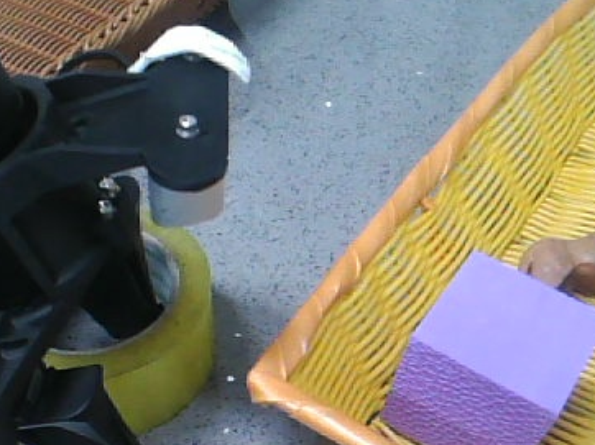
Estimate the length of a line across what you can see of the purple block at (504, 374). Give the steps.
Actual size ≈ 5.8 cm
Opposite edges: (418, 328), (562, 406)
Size in the image = √((562 - 418)² + (406 - 328)²) = 164 px
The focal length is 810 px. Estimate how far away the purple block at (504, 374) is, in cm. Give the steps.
Distance from the camera = focal length · actual size / size in the image = 810 · 5.8 / 164 = 28.6 cm
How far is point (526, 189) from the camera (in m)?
0.446
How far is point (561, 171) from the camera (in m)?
0.467
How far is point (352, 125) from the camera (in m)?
0.521
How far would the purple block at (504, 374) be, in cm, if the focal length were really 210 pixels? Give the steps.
Distance from the camera = focal length · actual size / size in the image = 210 · 5.8 / 164 = 7.4 cm
